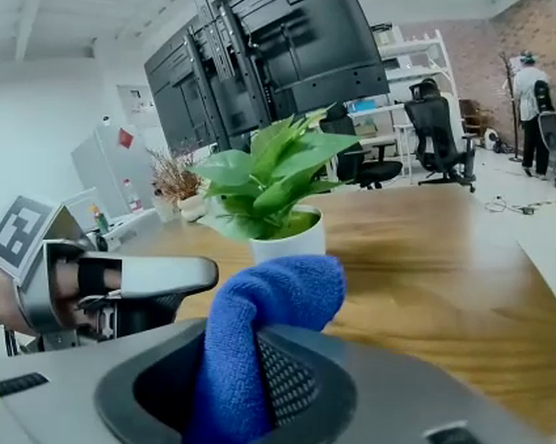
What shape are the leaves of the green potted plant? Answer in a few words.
Broad with pointed tips
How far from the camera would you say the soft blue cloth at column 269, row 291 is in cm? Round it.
10 cm
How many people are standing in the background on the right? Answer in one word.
One
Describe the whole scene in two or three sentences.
A gripper holds a blue cloth above a wooden table, with a green plant in a white pot just beyond it. Behind the table are the back of a large dark screen, some black office chairs and white shelves. A person stands in the background on the right, near a brick wall.
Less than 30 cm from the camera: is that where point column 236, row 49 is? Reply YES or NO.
NO
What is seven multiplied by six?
Seven multiplied by six is forty-two.
